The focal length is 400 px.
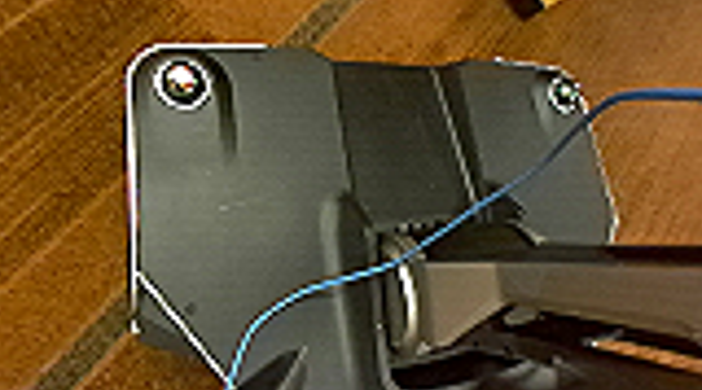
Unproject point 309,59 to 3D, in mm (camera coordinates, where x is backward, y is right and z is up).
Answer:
(-496, -51, 169)

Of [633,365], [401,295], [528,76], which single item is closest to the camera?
[633,365]

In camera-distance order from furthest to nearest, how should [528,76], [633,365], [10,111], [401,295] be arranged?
[528,76] > [10,111] > [401,295] > [633,365]

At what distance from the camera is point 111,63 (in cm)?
62.5

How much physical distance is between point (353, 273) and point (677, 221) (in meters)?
1.011

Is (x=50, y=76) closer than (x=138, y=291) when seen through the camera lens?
No

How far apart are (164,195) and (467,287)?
1.007 feet

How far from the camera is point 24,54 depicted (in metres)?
0.574

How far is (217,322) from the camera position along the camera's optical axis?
0.395 metres

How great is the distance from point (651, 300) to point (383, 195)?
13.03 inches

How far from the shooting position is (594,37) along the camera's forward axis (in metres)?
1.027

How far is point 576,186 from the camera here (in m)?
0.600

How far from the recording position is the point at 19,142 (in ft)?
1.686

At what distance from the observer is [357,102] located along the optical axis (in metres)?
0.548

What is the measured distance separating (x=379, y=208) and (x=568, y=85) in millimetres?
376

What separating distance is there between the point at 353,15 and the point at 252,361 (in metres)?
0.581

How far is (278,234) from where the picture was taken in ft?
1.407

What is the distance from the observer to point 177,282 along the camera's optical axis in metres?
0.395

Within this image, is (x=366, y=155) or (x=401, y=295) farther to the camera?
(x=366, y=155)

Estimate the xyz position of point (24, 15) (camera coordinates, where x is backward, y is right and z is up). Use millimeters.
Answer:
(-536, -431, 238)

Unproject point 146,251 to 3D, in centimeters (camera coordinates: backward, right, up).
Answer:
(-39.4, -19.9, -5.6)

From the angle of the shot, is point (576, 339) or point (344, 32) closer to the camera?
point (576, 339)

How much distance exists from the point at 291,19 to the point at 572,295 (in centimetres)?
54.1
